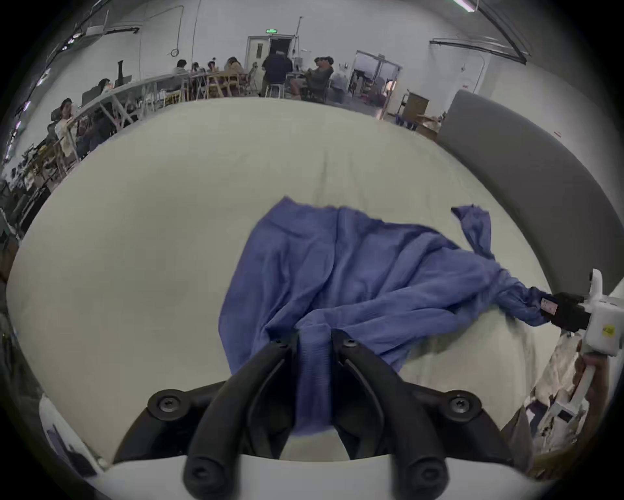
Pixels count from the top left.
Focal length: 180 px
(1) Quick one: depth of the shirt at (355,270) in inches? Answer in JSON.
Solution: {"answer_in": 7.7}
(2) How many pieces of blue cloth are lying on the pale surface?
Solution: One
(3) Tell me the depth offset from pixel (465,159) to pixel (318,96). In inches, please. Answer in JSON.
Solution: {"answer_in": 92.6}
(4) Which sits in front relative to the camera, pixel (149,257) or pixel (357,217)? Answer in JSON.
Solution: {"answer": "pixel (149,257)"}
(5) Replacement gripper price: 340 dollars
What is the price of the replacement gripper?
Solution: The replacement gripper costs 340 dollars.
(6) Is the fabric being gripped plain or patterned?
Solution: Plain
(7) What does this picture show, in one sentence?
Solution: A gripper's black fingers hold part of a crumpled blue cloth on a pale surface, while another gripper holds it at the right and people sit in the background.
